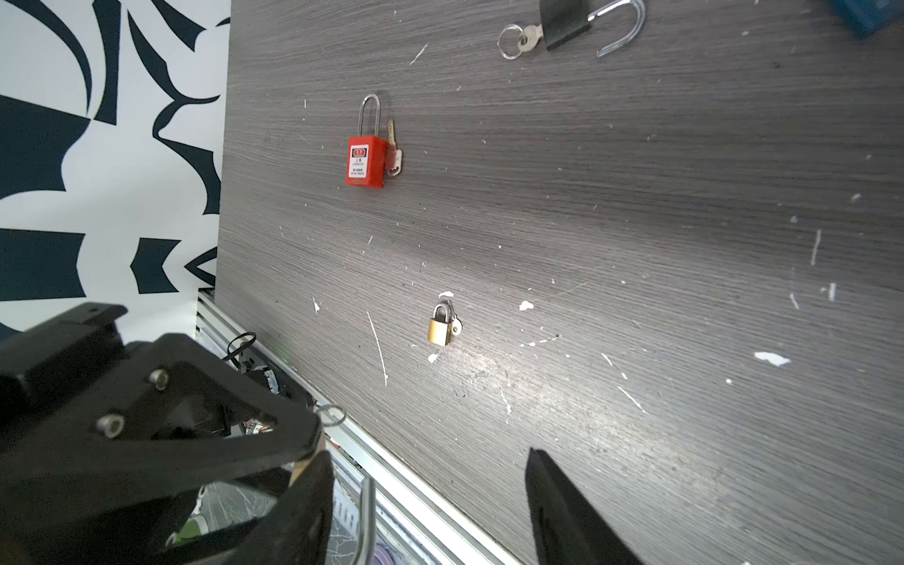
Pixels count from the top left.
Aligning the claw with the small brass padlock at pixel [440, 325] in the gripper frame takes 0.4 inches right and 2.9 inches down.
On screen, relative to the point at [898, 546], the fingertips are higher.
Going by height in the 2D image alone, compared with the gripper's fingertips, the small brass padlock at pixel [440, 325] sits higher.
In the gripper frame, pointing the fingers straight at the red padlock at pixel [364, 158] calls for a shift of 2.6 inches left and 2.0 inches up.
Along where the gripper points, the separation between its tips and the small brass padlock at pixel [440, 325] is 7.2 inches.
